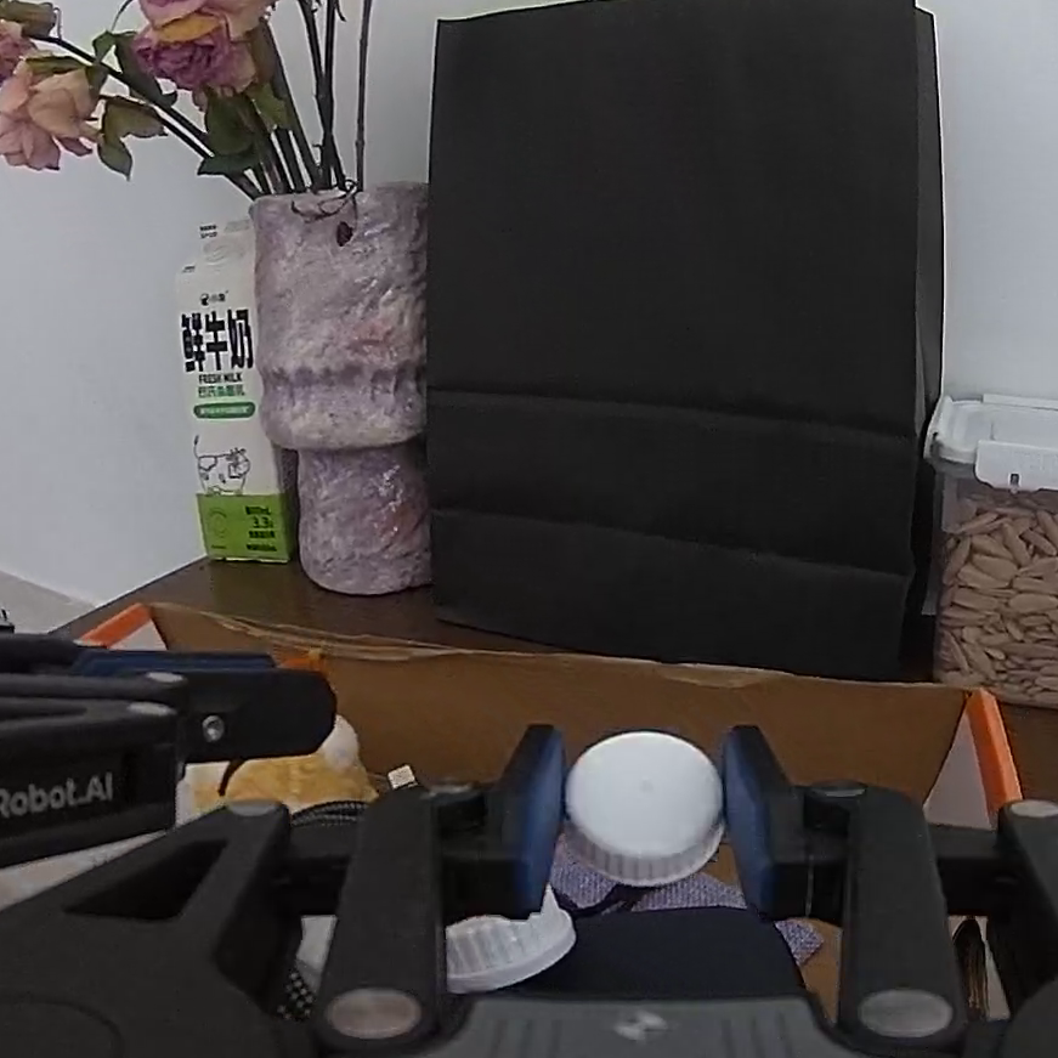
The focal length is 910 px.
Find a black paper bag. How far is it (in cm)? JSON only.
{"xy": [685, 295], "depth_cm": 39.6}
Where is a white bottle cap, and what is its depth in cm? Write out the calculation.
Location: (644, 795)
Opposite edges: (645, 731), (645, 886)
Size in pixels = 886 - 731 = 155 px
Physical size ≈ 2.2 cm
Distance = focal length · physical size / size in pixels = 910 · 2.2 / 155 = 12.9 cm
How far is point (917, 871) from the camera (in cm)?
7.7
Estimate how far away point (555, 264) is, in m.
0.420
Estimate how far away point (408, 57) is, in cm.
52.4
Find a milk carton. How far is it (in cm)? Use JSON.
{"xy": [247, 482], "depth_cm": 56.9}
